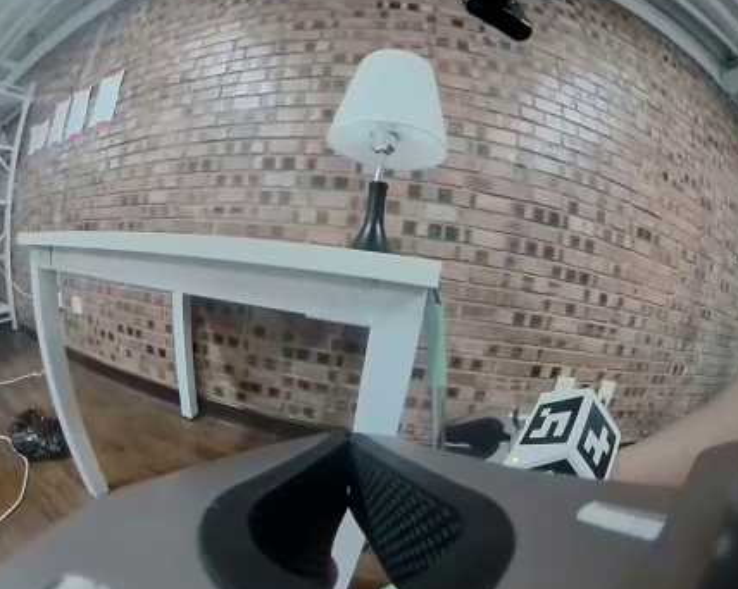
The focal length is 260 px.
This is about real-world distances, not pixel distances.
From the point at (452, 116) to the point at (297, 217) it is 63.5 centimetres.
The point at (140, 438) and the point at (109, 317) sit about 64.8 centimetres from each other.
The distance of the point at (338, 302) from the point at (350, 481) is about 17.8 centimetres.
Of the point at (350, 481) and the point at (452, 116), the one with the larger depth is the point at (452, 116).
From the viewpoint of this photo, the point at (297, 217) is 84.2 centimetres away.
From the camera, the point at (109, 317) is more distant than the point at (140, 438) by 22.9 centimetres.
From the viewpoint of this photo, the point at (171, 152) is 81.3 centimetres away.
